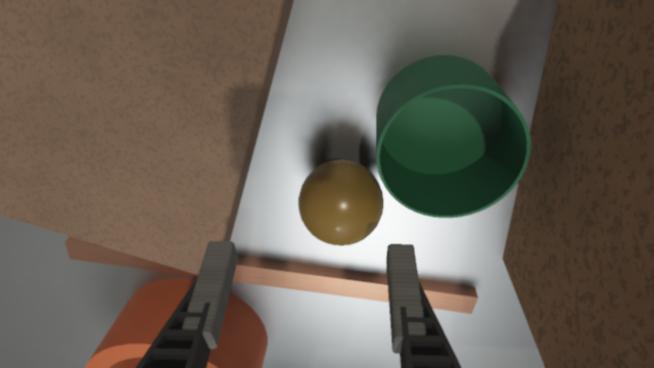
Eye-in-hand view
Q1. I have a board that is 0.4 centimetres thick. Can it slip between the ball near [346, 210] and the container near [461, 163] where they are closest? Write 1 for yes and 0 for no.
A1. 1

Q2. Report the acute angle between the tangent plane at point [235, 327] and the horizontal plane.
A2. around 90 deg

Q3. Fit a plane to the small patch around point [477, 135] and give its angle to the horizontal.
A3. around 0 deg

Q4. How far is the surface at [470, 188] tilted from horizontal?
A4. around 90 deg

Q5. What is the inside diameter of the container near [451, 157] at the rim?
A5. around 5.3 centimetres

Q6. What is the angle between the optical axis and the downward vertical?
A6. around 32 deg

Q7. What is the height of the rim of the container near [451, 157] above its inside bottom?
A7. around 3.3 centimetres

